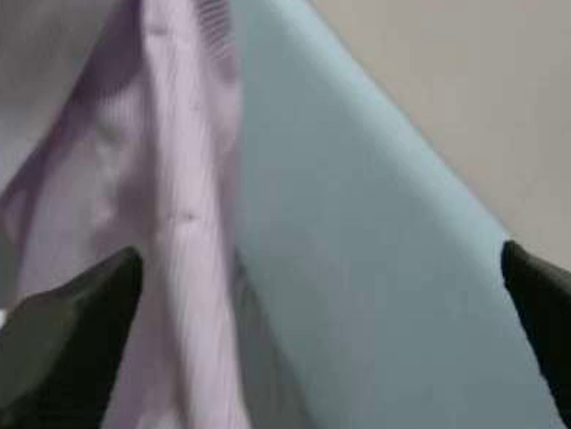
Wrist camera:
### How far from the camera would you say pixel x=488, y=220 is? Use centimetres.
The depth is 68.2 cm.

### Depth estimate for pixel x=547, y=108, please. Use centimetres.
Approximately 64.0 cm.

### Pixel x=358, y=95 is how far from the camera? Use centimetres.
Maybe 86.3 cm.

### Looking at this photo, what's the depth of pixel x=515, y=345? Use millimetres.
About 612 mm from the camera.

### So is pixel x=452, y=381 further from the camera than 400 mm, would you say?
yes

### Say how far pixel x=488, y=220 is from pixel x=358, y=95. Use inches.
Straight line: 11.6 in.

